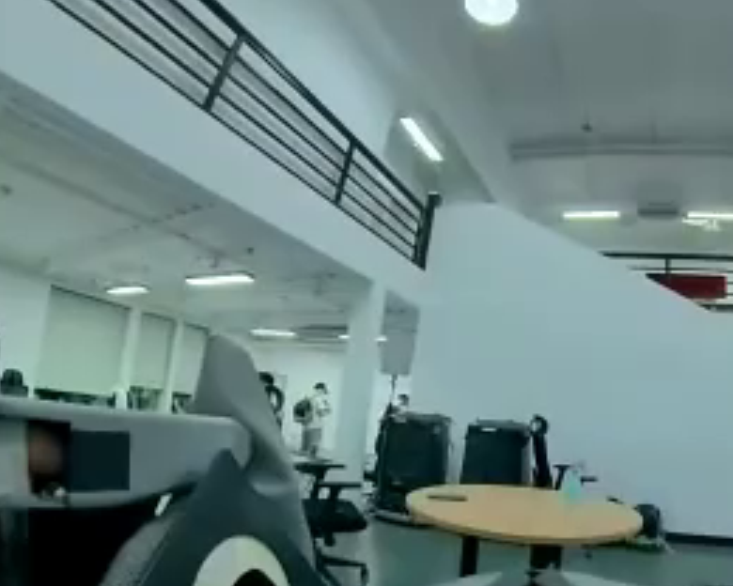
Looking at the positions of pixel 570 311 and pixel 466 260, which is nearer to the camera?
pixel 570 311

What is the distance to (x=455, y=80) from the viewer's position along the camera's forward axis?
5.72m

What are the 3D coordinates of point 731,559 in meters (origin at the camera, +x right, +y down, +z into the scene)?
(2.747, 2.126, 2.097)

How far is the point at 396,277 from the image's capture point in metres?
4.79

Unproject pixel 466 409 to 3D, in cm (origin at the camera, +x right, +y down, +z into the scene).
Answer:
(98.7, 120.5, 425.0)

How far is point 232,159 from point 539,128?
5.04 meters

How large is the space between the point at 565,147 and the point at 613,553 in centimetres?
623.1

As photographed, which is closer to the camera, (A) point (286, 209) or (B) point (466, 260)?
(A) point (286, 209)

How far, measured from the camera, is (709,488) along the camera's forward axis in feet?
8.77

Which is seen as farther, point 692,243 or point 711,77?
point 692,243

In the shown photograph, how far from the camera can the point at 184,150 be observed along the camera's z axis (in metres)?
3.10

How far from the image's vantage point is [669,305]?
133.99 inches

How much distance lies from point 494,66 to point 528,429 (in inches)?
193.42

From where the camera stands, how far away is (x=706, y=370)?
302.6 cm

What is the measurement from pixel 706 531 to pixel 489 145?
6.22 metres

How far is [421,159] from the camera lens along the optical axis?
25.167 ft

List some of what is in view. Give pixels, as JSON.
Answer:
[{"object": "round bench", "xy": [520, 505]}]

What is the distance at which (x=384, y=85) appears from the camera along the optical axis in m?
5.38
